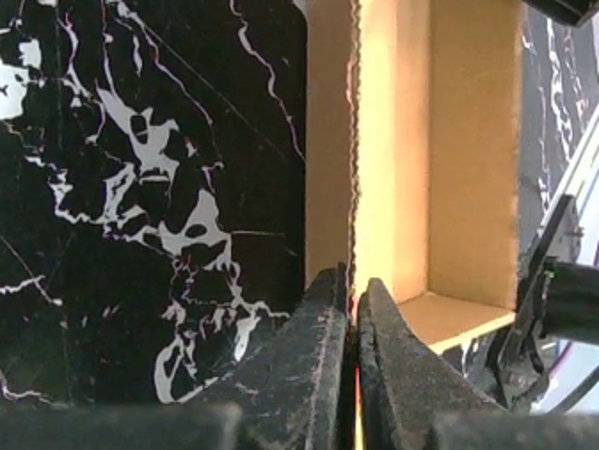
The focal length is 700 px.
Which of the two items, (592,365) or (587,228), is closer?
(587,228)

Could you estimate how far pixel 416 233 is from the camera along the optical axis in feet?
1.109

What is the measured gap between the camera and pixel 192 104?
0.787 ft

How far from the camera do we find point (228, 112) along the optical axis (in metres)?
0.254

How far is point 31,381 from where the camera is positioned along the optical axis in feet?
0.667

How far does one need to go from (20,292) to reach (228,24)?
0.379 feet

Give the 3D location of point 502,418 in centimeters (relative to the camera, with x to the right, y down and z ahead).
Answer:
(1.0, 0.9, 3.3)

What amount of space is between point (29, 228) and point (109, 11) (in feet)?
0.222

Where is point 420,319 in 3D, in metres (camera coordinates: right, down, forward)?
(0.055, 0.042, 0.313)

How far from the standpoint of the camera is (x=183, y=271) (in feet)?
0.805

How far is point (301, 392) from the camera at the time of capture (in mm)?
84

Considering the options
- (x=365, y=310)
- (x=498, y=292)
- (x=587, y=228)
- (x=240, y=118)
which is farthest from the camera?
(x=587, y=228)

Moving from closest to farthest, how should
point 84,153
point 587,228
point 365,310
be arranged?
point 365,310 < point 84,153 < point 587,228

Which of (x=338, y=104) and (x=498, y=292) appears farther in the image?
(x=498, y=292)

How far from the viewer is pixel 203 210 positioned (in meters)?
0.249

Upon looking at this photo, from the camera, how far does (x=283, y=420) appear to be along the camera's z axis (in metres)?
0.074

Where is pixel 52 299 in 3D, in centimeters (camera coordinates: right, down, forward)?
(-7.0, 2.1, 20.5)

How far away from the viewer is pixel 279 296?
11.37 inches

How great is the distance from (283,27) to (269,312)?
11.3 centimetres

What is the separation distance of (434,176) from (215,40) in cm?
14.1

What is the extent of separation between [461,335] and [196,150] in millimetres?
136

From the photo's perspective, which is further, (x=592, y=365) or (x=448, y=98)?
(x=592, y=365)
